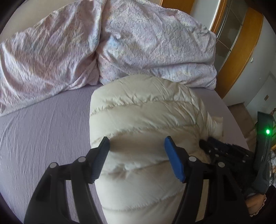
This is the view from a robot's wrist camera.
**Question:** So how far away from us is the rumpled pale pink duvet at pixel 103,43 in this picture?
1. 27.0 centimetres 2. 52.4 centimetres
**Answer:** 1

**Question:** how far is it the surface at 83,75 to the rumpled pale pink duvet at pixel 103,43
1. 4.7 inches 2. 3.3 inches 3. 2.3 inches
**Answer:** 1

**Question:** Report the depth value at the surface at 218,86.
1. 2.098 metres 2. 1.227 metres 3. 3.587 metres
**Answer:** 2

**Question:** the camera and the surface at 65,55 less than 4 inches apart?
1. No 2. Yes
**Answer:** 1

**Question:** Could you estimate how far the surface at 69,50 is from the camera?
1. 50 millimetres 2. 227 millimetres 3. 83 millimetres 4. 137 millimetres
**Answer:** 2

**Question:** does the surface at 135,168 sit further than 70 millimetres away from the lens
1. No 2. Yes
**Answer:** 2

